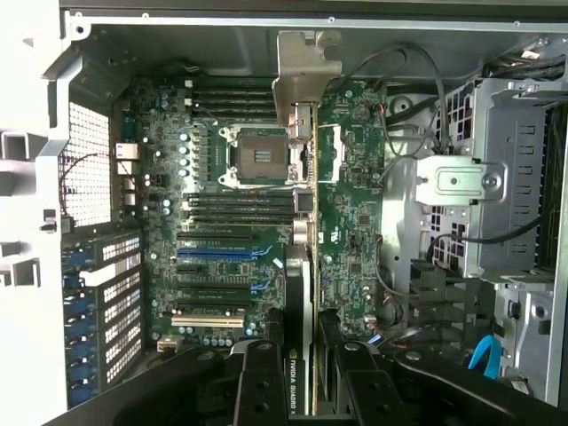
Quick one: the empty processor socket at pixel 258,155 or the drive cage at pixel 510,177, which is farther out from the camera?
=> empty processor socket
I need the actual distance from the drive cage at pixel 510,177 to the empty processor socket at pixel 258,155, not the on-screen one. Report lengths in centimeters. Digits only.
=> 26.5
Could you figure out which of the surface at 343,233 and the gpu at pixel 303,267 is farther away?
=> surface at 343,233
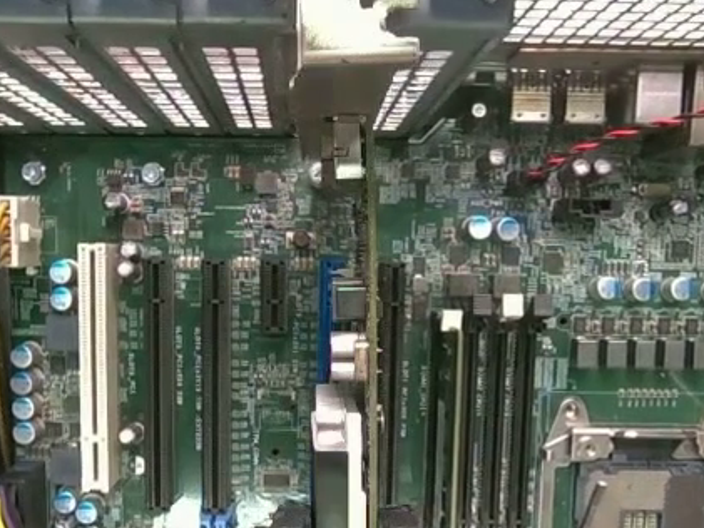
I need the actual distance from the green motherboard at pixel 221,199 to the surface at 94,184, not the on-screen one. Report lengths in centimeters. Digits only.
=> 4.5
